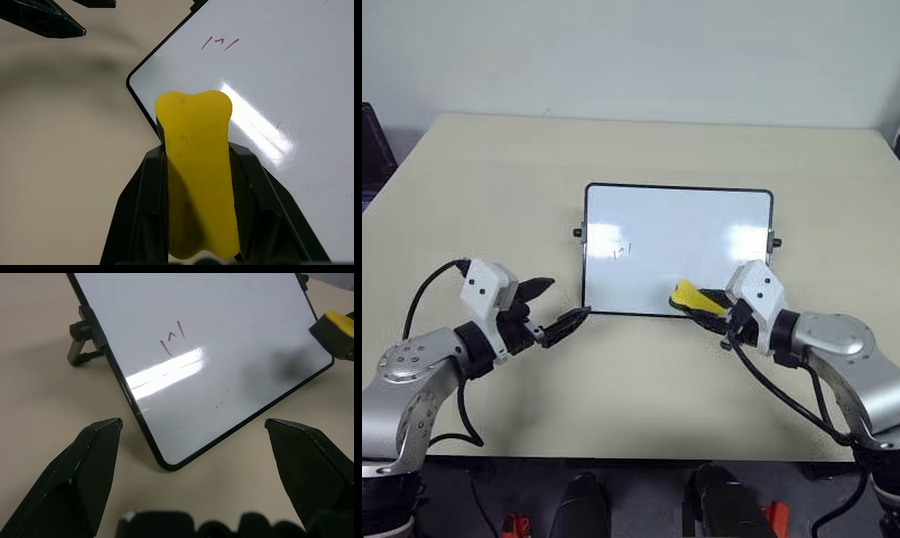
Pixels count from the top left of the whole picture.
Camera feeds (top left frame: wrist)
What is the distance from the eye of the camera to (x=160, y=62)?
0.229 m

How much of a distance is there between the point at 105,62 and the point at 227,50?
0.491 ft

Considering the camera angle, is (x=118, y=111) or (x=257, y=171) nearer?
(x=257, y=171)

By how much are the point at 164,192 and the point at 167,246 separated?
19 mm

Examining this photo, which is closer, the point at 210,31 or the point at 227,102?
the point at 227,102

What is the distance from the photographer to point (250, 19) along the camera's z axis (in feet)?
0.631

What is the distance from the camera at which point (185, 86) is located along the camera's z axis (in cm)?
20.4

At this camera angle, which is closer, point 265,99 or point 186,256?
point 186,256

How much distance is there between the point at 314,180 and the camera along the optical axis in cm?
13.4

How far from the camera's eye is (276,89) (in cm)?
16.3

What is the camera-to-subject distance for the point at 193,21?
0.225 meters

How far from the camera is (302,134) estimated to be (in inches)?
5.74

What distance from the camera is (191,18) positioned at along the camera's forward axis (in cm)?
22.8

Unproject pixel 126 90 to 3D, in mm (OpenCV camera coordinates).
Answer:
(-54, -46, 244)

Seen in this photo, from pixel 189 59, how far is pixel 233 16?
56 millimetres

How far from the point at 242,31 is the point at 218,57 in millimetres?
31

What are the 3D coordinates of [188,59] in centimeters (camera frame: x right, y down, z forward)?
(1.3, -7.1, 21.3)

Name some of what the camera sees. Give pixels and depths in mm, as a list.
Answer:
- eraser (198, 183): 81 mm
